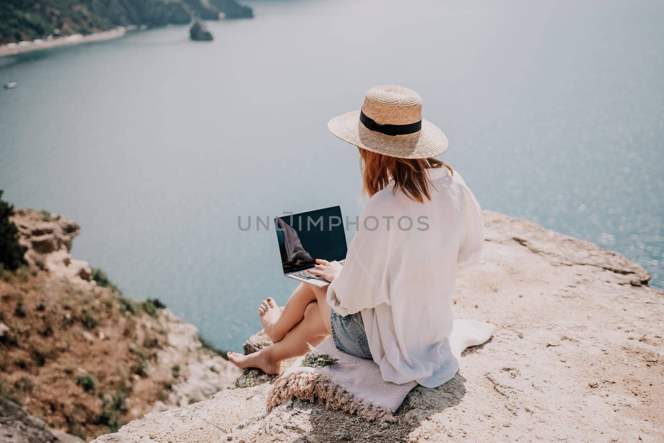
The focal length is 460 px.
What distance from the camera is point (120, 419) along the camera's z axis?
19.9 ft

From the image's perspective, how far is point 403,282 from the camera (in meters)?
1.84

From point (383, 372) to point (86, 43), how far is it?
40087 mm

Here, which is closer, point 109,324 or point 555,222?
point 109,324

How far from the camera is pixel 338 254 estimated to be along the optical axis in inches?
97.0

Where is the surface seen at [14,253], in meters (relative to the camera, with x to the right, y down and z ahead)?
(-5.45, 0.55, 7.92)

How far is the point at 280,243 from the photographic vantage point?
241 cm

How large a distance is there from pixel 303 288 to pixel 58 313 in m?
6.53

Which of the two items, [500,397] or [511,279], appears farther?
[511,279]

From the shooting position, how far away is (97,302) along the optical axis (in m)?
8.02

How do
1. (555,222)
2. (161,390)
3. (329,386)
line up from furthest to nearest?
(555,222) > (161,390) > (329,386)

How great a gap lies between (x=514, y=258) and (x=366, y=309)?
2.20m

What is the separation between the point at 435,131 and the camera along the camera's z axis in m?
2.01

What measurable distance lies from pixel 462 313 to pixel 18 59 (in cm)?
3441

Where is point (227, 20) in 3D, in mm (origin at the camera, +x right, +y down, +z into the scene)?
(-11504, -22052, 50688)

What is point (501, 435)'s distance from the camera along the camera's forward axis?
1.82m

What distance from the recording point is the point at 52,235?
9.41m

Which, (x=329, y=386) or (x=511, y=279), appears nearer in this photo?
(x=329, y=386)

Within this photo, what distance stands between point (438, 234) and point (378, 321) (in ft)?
1.45

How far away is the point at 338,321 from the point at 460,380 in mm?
634

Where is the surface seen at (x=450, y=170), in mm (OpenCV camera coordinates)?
(506, -216, 1974)

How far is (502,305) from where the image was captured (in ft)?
10.00

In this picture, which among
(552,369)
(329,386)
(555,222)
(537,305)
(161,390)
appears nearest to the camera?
(329,386)
